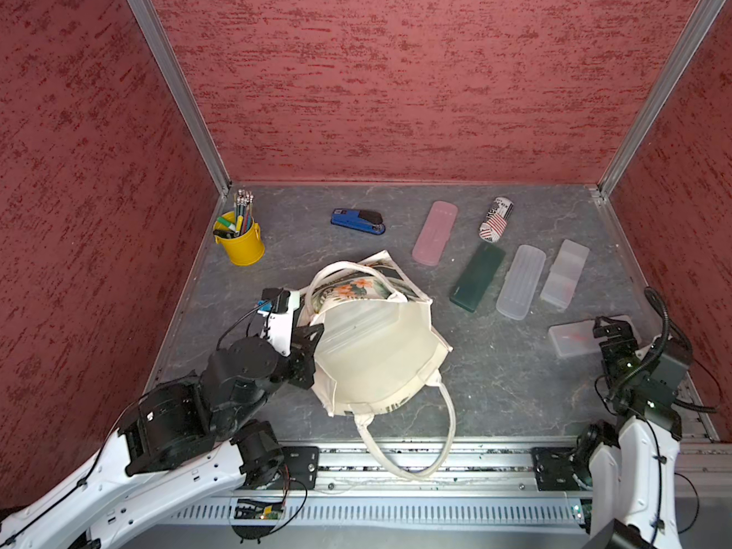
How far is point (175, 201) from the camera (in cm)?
101.0
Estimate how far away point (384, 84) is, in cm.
99.2
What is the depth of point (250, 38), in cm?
91.0
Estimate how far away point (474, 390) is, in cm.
85.4
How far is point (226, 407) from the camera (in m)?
0.478
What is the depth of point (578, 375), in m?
0.872
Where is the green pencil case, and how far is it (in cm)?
(479, 275), 103.3 cm
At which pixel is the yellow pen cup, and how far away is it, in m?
(236, 228), 0.988 m
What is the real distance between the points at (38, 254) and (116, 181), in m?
0.223
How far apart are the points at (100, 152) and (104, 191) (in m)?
0.075
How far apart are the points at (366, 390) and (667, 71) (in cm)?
99.7
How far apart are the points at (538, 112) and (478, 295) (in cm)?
50.6
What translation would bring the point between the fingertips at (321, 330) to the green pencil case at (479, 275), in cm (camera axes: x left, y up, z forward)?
-33.7, 4.3, 36.6
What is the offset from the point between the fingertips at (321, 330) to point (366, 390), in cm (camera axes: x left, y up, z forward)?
-6.6, -14.6, 10.6
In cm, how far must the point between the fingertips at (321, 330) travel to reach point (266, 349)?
19.3
